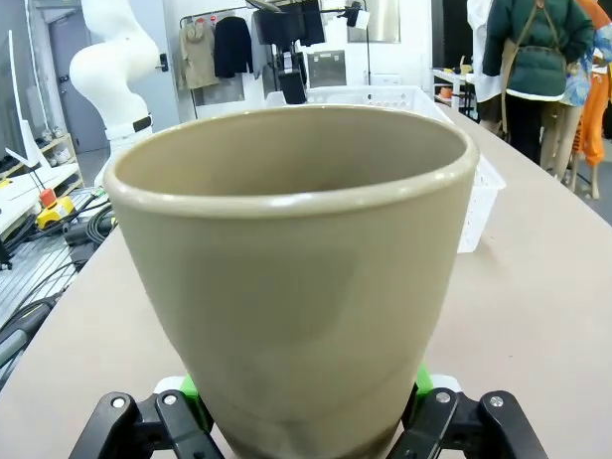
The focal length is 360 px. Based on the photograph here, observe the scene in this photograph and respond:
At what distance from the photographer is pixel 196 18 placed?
10.471 ft

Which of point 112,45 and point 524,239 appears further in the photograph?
point 112,45

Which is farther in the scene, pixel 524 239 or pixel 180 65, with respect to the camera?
pixel 180 65

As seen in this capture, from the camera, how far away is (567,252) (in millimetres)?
284

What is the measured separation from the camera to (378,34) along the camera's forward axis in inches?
132.87

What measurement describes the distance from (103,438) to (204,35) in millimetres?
3893

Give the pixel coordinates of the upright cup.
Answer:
(295,268)

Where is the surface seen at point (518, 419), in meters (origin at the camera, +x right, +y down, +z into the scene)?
(0.057, 0.051, 0.076)

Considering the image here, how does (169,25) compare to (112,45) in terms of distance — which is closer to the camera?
(112,45)

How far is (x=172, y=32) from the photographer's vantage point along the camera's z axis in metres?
3.21

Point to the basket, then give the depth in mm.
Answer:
(479,205), 259 mm

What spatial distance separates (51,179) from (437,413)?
3.851 ft

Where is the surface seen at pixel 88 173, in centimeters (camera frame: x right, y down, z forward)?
(-228.9, -60.9, 332.0)

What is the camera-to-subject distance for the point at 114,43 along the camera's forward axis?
0.63 meters

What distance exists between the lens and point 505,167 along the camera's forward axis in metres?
0.47

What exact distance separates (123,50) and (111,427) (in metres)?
0.79

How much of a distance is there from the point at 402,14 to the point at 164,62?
8.267 feet

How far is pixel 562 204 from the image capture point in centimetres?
36.3

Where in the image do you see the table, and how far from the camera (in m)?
(544, 298), 0.239 m

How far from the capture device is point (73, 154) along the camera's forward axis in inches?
111.15
